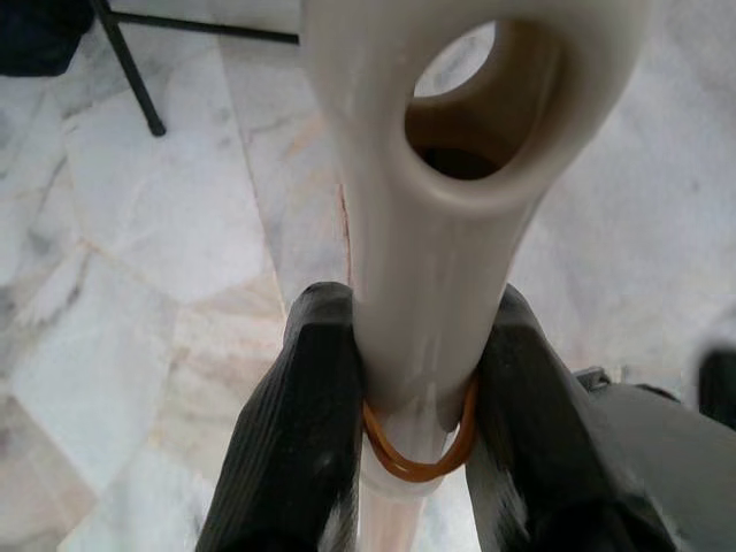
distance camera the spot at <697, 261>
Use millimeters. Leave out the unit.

653

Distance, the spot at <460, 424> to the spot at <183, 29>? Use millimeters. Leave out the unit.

934

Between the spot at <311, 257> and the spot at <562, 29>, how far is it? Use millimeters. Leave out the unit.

700

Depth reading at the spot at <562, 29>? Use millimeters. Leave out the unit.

62

